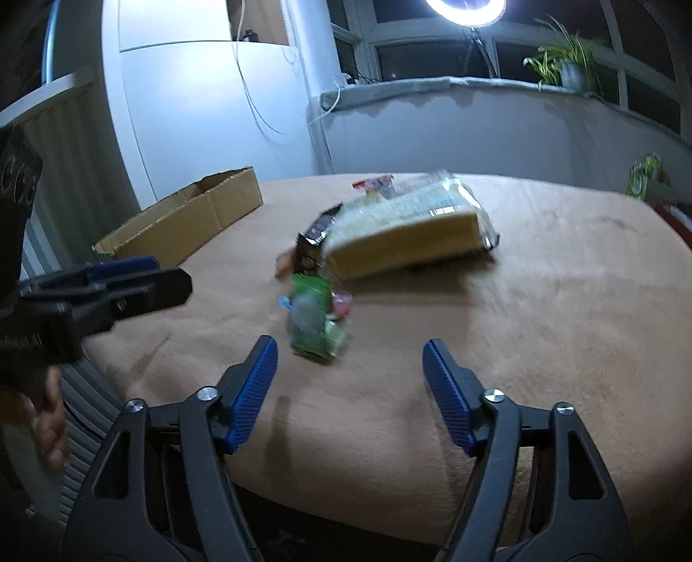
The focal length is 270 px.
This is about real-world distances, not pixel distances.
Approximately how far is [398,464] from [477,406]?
0.048 meters

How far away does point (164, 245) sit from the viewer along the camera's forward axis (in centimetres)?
25.8

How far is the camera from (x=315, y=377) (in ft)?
0.436

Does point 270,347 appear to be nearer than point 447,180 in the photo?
Yes

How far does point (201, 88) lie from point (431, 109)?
62.1 centimetres

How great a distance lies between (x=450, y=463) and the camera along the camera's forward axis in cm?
8.4

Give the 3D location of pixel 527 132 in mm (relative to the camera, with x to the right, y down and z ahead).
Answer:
(525, -413, 564)

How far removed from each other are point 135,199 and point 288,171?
18.85 inches

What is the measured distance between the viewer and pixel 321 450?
0.099 metres

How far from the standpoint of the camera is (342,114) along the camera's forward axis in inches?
30.06

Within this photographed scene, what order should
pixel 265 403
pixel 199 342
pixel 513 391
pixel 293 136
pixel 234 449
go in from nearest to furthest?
pixel 234 449 < pixel 513 391 < pixel 265 403 < pixel 199 342 < pixel 293 136

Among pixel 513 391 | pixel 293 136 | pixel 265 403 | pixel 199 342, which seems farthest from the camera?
pixel 293 136

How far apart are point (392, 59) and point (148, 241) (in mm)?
1585

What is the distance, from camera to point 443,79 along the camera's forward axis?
1.899 feet

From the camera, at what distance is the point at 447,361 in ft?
0.305

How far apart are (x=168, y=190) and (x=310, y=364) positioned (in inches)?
18.06

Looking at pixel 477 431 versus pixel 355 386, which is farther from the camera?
pixel 355 386

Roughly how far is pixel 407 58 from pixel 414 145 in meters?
0.919

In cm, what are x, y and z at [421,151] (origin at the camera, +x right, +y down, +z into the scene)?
(22.9, -37.8, 74.2)

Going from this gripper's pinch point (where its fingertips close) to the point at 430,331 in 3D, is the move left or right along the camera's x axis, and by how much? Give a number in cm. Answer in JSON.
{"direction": "right", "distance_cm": 4.7}

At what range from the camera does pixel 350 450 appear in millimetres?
98

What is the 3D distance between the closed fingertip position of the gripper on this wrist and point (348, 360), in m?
0.015

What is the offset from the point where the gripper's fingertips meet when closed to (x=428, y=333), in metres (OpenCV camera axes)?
(0.045, -0.003, 0.015)

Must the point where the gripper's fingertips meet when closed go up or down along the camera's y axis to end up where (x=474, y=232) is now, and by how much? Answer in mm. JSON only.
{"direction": "up", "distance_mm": 62}

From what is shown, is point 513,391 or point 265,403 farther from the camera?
point 265,403

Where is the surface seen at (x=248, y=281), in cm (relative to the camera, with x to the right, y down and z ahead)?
(-8.7, 0.7, 22.3)

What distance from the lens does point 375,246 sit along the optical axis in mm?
173
